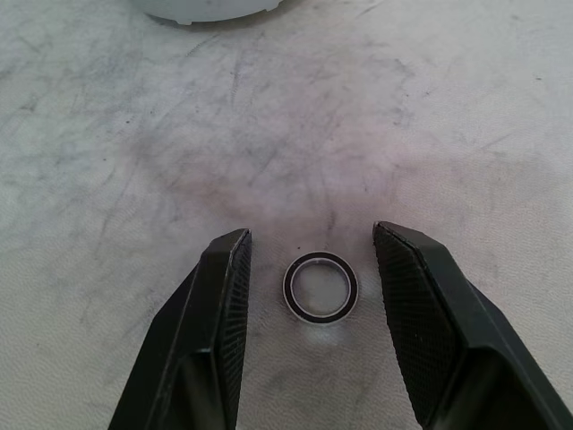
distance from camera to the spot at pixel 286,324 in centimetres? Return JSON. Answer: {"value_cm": 9.0}
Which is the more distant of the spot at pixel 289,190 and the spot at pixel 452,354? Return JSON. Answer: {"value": "spot at pixel 289,190"}
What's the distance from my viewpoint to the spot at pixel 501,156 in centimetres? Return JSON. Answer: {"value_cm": 11.1}
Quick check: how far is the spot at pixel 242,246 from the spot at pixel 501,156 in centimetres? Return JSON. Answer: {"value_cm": 8.6}
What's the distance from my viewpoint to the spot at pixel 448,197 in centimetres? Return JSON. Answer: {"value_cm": 10.5}
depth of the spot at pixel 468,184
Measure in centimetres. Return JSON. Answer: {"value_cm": 10.6}
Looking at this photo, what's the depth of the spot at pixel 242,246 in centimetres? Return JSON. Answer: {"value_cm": 9.7}
